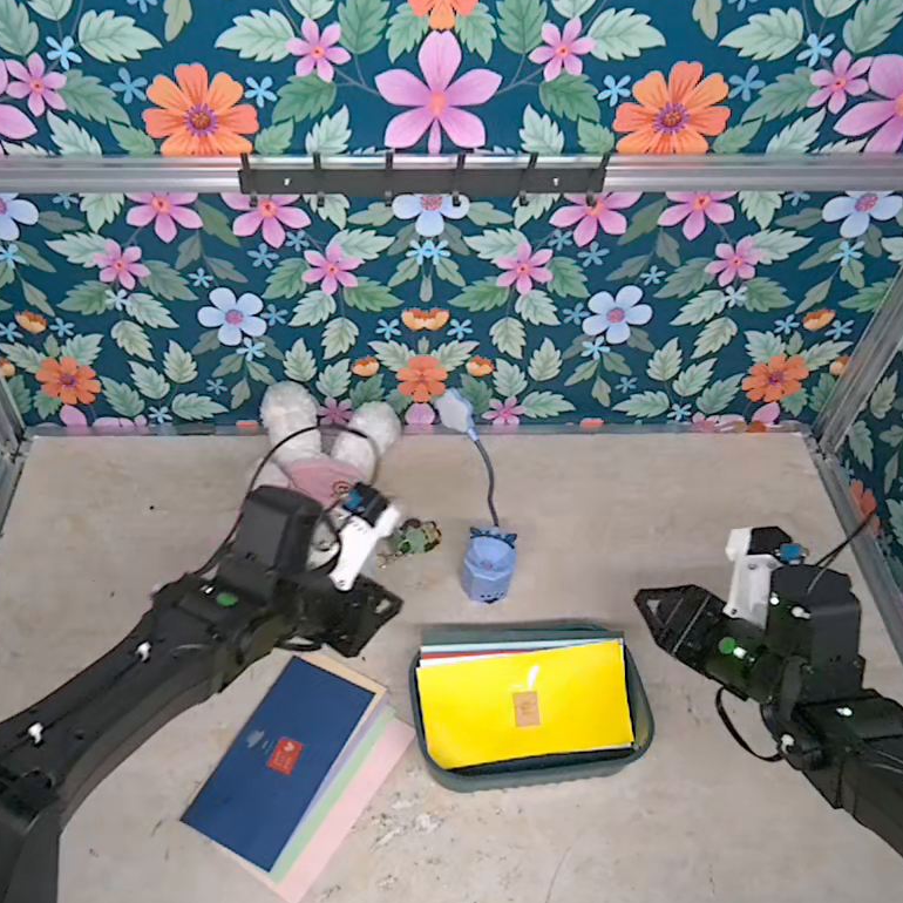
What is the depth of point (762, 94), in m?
0.894
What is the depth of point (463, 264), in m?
1.057
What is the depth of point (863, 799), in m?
0.579
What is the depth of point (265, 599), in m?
0.673
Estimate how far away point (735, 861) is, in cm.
85.6
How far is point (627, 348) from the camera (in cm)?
116.6
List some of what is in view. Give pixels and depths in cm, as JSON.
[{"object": "small green flower toy", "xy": [420, 538], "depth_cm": 108.6}]
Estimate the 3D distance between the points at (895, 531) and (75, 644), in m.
1.050
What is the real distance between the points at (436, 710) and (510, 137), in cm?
62.2
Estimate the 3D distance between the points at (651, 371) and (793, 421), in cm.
24.9
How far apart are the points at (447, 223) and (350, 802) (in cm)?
66.6
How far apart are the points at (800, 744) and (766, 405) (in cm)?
74.0
